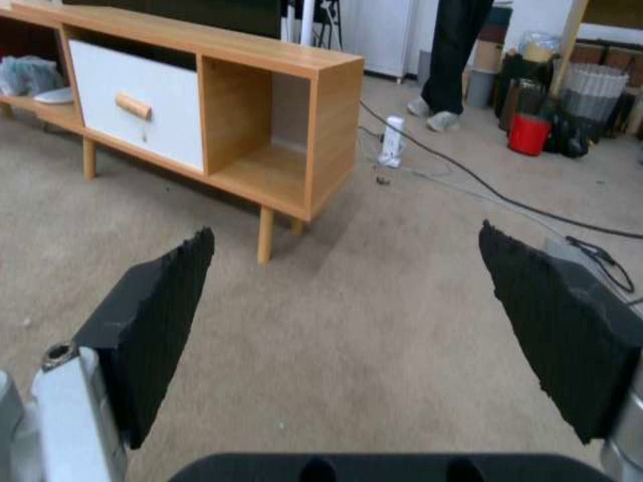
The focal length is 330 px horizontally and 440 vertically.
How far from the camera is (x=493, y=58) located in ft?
8.80

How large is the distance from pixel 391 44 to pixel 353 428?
10.508 feet

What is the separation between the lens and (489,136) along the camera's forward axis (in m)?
2.13

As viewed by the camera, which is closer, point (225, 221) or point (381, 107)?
point (225, 221)

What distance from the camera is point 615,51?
247.6 centimetres

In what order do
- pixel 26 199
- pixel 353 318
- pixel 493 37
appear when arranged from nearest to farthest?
pixel 353 318
pixel 26 199
pixel 493 37

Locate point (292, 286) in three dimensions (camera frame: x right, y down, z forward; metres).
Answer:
(-0.073, 0.087, 0.814)

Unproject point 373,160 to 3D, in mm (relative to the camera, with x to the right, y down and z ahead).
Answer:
(245, -285, 1544)

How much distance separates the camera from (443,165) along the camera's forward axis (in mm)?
1601

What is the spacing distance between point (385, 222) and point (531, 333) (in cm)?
102.7

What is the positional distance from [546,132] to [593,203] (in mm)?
520

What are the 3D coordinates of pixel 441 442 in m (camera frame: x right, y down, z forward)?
(0.207, 0.262, 0.560)

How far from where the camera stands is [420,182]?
140.4 cm

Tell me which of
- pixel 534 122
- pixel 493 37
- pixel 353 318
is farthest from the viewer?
pixel 493 37

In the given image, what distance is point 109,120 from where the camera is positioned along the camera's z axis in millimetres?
924

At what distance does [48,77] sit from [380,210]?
1.20 meters

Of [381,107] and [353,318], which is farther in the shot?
[381,107]

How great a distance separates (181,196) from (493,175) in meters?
1.40

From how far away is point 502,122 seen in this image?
7.473 ft

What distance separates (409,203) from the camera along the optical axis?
4.057 feet

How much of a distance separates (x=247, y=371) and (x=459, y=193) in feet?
3.57

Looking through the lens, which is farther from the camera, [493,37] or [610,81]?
[493,37]

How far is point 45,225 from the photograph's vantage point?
88.1 centimetres
